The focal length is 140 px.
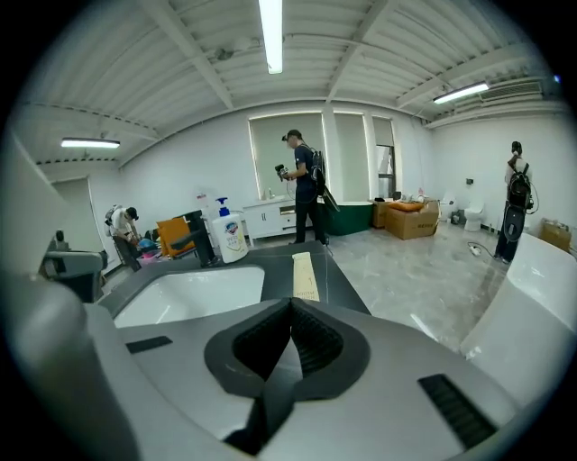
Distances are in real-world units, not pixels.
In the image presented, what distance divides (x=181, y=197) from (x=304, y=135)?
3074 mm

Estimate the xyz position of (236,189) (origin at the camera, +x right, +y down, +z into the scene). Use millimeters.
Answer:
(-1138, -888, 2715)

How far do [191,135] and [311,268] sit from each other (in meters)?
3.68

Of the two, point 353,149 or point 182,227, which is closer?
point 182,227

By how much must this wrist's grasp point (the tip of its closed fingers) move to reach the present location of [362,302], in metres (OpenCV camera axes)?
(0.134, 0.073, 0.101)

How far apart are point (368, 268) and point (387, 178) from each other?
9.954 ft

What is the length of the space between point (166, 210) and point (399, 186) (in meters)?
5.92

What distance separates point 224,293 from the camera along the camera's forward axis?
345 millimetres

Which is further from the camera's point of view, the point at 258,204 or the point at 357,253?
the point at 258,204

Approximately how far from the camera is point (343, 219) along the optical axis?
2342 millimetres

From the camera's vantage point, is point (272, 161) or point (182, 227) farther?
point (272, 161)

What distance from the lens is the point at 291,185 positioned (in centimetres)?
283.3

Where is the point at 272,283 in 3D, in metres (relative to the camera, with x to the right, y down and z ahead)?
(-0.041, 0.121, 0.304)

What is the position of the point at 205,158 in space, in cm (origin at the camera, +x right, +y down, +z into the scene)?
(-182.3, -155.2, 244.0)

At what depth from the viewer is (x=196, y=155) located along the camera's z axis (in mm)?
2390

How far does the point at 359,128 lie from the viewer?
251.8 centimetres

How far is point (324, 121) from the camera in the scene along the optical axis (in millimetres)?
2421

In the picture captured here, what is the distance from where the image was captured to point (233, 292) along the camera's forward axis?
33.8 cm

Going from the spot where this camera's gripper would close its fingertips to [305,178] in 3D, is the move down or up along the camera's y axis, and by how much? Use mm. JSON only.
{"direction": "up", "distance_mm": 725}

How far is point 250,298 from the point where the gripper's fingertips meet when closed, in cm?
24.8

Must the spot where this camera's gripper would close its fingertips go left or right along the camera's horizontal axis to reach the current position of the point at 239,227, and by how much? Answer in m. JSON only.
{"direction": "left", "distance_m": 0.157}

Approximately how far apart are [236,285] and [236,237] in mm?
149

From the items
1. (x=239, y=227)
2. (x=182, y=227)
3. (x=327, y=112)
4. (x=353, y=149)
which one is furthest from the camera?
(x=353, y=149)

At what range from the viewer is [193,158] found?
7.888 feet

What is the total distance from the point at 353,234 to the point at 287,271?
7.955 feet

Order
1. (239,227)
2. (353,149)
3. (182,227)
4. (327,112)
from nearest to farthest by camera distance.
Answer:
(239,227), (182,227), (327,112), (353,149)

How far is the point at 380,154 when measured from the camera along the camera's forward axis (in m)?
2.87
